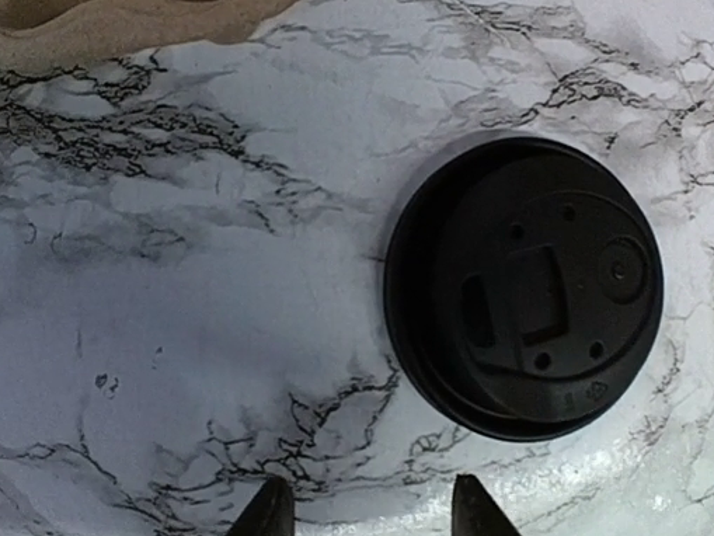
**Depth to the point at 613,0, please. Answer in centimeters.**
14.5 cm

**closer one? the point at 711,111 / the point at 211,407**
the point at 211,407

**For this image, determine the depth of the point at 233,230. Answer in centimeters.**
12.7 cm

**the depth at the point at 449,21 in centimeters?**
13.7 cm

**Find the depth of the point at 459,162. Answer in centimeters.**
12.6 cm

**Report the depth value at the point at 679,508. Answer in centimeters.**
13.6 cm

**So how far is the point at 613,0 from the point at 459,162 in centimeters?**
10.5 cm

